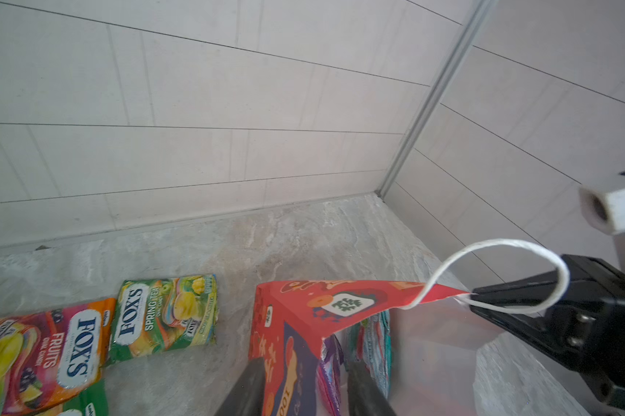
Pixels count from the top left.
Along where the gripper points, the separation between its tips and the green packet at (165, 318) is 20.4 centimetres.
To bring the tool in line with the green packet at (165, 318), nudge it left.
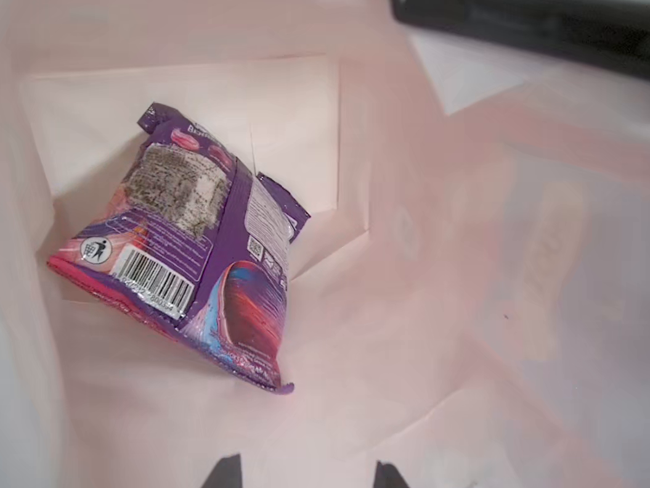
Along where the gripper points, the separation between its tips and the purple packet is 13.7 centimetres.
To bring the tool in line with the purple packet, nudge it left.
